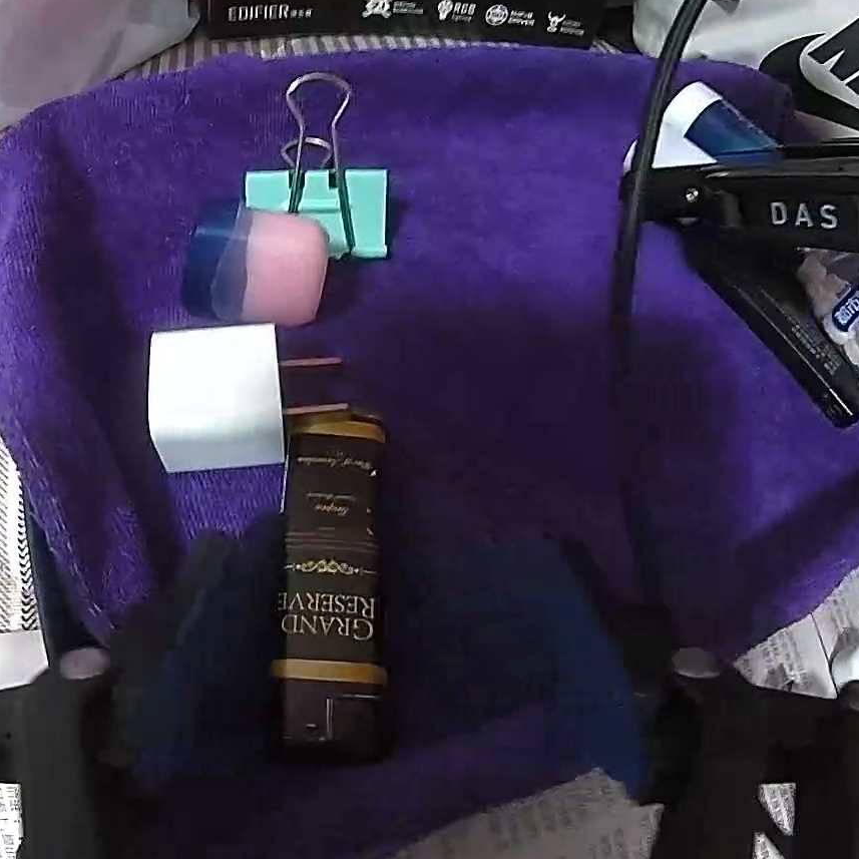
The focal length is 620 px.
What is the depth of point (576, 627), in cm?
8.6
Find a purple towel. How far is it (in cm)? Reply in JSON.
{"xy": [500, 312], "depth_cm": 17.9}
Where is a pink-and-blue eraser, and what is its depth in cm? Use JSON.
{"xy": [265, 277], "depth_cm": 14.5}
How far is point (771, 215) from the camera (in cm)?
12.9
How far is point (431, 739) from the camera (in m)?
0.12
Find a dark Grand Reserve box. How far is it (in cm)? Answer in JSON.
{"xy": [332, 582], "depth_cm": 12.0}
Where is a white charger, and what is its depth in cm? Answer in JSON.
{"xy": [215, 407], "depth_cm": 12.3}
